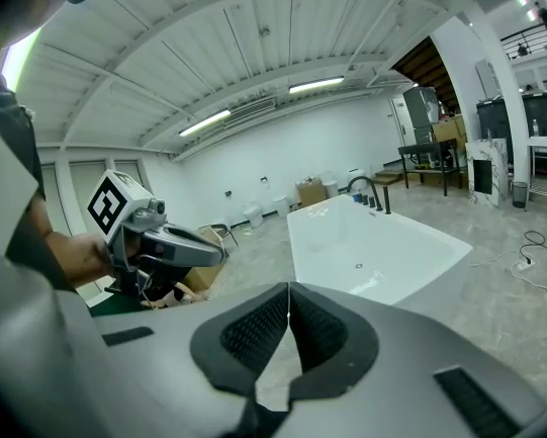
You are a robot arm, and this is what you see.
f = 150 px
Is the camera more than 400 cm away from pixel (231, 86)?
(a) Yes
(b) No
Answer: b
What margin of depth does pixel (381, 91) have over pixel (329, 260)?
(a) 907 cm
(b) 288 cm
(c) 162 cm
(d) 511 cm
Answer: c
Give the 3D distance separating pixel (168, 189) and pixel (381, 91).
(a) 666 cm
(b) 1306 cm
Answer: a
How far away from the viewer does pixel (302, 192) sit?
(a) 352 cm
(b) 672 cm
(c) 184 cm
Answer: a
Checking: how far is pixel (208, 109) from my camera right now?
(a) 159 cm
(b) 270 cm
Answer: b
Depth comparison between pixel (352, 201) and pixel (168, 189): which is farther?
(a) pixel (168, 189)
(b) pixel (352, 201)
Answer: a
Determine the distance from pixel (302, 192) to pixel (208, 109).
(a) 280 cm
(b) 177 cm
Answer: a
Calculate the distance from pixel (329, 260) to pixel (352, 201).
(a) 37 cm
(b) 62 cm
(c) 22 cm
(d) 104 cm
Answer: b
